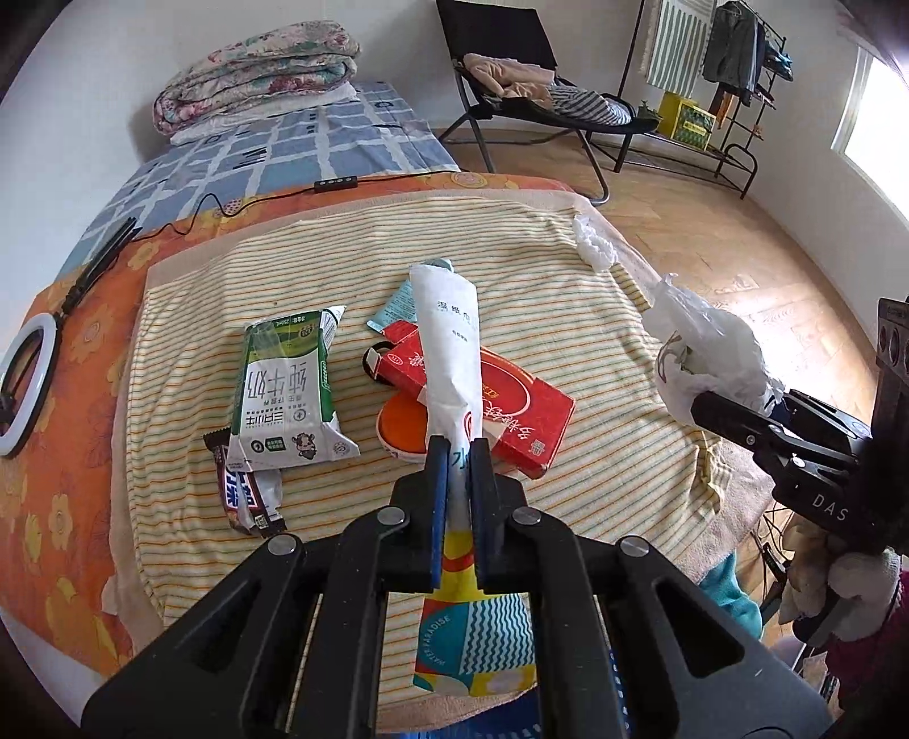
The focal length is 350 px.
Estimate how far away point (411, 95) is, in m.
1.30
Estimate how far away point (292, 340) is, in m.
0.24
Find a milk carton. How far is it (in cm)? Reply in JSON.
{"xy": [284, 387], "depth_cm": 22.1}
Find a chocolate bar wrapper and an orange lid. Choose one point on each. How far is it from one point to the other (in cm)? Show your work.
Chocolate bar wrapper: at (245, 495), depth ≈ 19.0 cm
Orange lid: at (404, 424), depth ≈ 22.7 cm
Difference in the image plane ≈ 11.6 cm
Depth difference = 22.7 − 19.0 = 3.7 cm
Straight-line distance = √(difference in the image plane² + depth difference²) = √(11.6² + 3.7²) = 12.2 cm
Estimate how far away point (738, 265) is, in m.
1.10
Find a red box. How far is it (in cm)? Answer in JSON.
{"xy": [500, 398], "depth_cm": 23.6}
